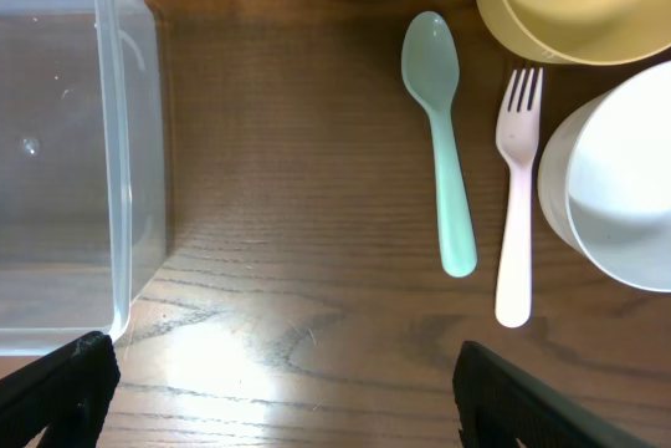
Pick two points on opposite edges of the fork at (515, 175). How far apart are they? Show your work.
Real span ≈ 16.1 cm
Endpoints: (508, 326), (521, 70)
Apparent span = √((521 − 508)² + (326 − 70)²) = 256 px
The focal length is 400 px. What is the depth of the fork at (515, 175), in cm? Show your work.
Depth = focal length × real span ÷ apparent span = 400 × 16.1 ÷ 256 = 25.2 cm
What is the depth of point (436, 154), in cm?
24.8
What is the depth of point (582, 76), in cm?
24.2
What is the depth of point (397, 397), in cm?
27.7
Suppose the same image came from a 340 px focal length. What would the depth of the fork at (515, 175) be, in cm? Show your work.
Depth = focal length × real span ÷ apparent span = 340 × 16.1 ÷ 256 = 21.4 cm
